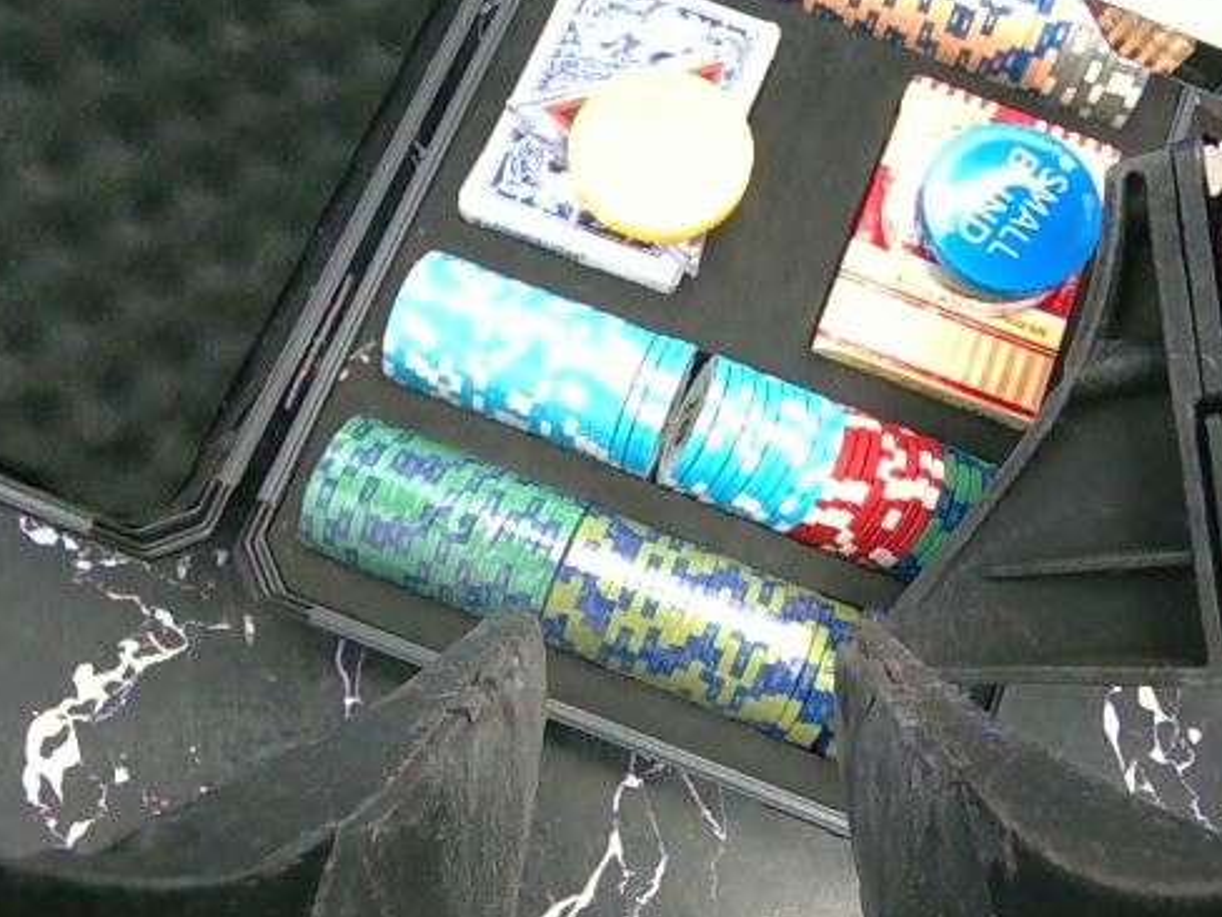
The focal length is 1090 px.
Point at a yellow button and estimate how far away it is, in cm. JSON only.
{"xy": [662, 151], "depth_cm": 29.1}
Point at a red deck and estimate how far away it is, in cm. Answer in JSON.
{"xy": [925, 326], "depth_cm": 30.0}
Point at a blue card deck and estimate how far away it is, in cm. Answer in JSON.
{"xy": [574, 38], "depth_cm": 31.5}
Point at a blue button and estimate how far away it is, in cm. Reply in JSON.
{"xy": [1007, 209], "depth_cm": 29.2}
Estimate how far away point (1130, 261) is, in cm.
21.0
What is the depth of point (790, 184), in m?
0.32
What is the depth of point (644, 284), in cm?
30.4
